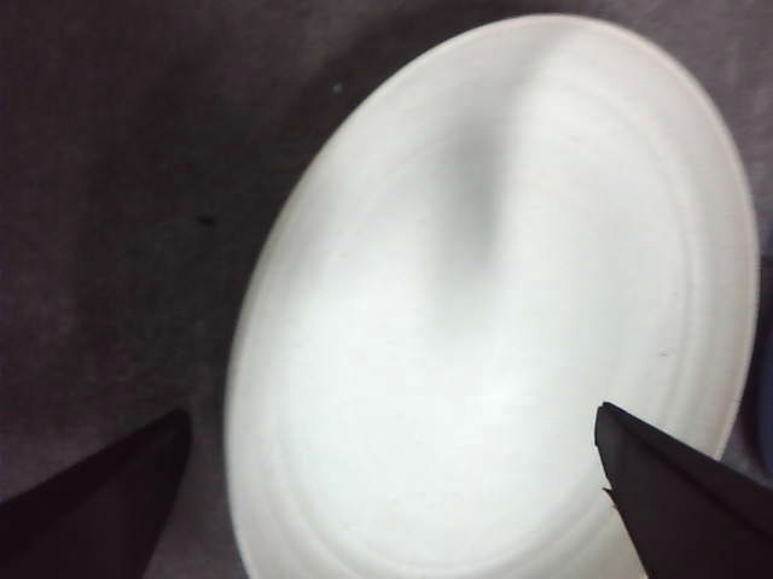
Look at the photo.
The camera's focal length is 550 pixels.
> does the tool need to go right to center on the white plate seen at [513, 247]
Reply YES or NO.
YES
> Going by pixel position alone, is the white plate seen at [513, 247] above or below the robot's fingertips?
above
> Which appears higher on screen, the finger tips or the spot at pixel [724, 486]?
the finger tips
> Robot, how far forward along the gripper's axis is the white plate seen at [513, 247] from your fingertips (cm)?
7.1 centimeters
